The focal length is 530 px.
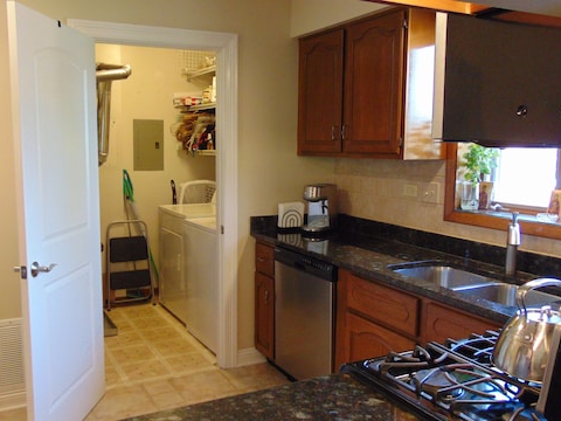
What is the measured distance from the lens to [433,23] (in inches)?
107

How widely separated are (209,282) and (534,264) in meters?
2.06

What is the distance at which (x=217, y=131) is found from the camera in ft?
11.0

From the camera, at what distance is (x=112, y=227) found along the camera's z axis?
15.8ft

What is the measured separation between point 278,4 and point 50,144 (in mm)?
1772

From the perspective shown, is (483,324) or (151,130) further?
(151,130)

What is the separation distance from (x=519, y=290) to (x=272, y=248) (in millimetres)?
2161

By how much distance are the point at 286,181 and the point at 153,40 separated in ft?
4.04

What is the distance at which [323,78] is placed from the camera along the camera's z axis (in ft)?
10.8

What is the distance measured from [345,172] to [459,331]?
1708 mm

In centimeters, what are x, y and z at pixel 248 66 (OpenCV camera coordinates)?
(-20, -91, 336)

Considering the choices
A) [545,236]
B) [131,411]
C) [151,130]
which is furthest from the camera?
[151,130]

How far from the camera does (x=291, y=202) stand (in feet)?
11.6

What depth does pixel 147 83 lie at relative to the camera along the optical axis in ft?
16.2

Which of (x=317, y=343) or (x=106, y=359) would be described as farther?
(x=106, y=359)

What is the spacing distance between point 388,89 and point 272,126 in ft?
3.07

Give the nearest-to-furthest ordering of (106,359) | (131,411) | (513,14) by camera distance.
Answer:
(513,14)
(131,411)
(106,359)

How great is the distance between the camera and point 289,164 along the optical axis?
3575mm

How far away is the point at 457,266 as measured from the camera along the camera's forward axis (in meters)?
2.64

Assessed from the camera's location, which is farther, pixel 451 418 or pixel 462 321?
pixel 462 321

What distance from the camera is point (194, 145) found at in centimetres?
480

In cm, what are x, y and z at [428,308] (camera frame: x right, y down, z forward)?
(60, 40, 220)

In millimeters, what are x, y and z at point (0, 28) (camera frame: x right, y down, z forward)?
(-1441, -936, 2666)
